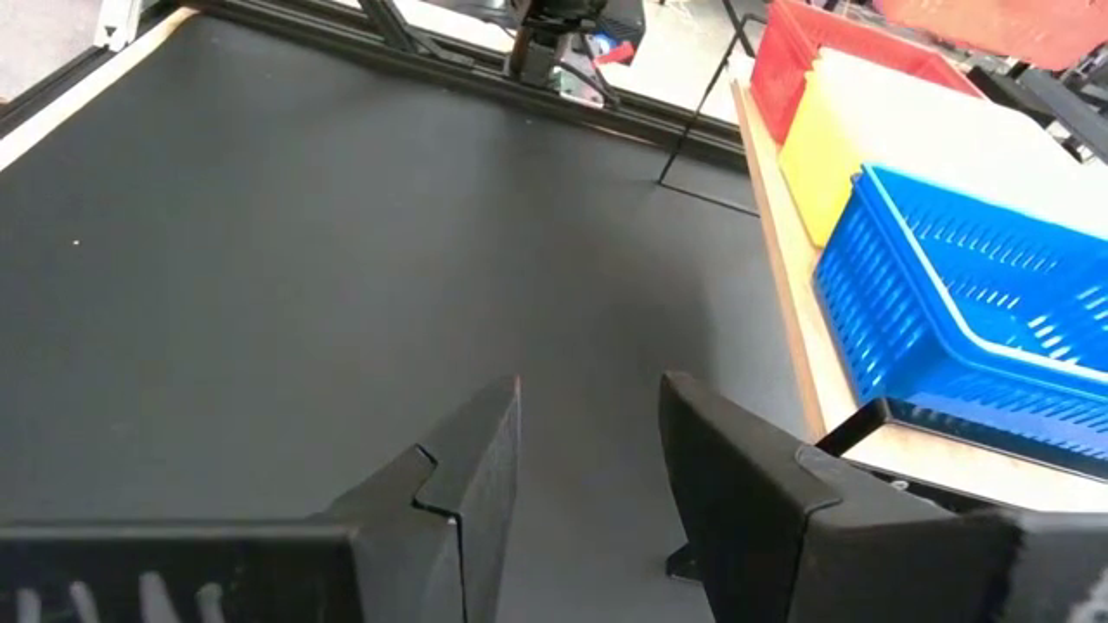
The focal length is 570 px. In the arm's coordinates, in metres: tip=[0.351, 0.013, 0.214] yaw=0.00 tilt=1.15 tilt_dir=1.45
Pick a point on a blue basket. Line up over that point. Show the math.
Blue basket: at (963, 286)
Where the gripper would land: below the picture
Error right in the picture: about 0.240 m
Error up in the picture: about 0.162 m
Picture right, in the arm's axes = (cos(yaw), sin(yaw)) = (cos(0.00), sin(0.00)) = (1.000, 0.000)
Picture up, in the arm's axes = (-sin(yaw), cos(yaw)) = (0.000, 1.000)
Move = error right * picture right + error up * picture up = 0.240 * (1.000, 0.000) + 0.162 * (0.000, 1.000) = (0.240, 0.162) m
New position = tip + move = (0.351, 0.013) + (0.240, 0.162) = (0.591, 0.175) m
Length of the move = sqrt(0.240^2 + 0.162^2) = 0.290 m
Lined up already (within 0.02 m)? 0.290 >= 0.02, so no
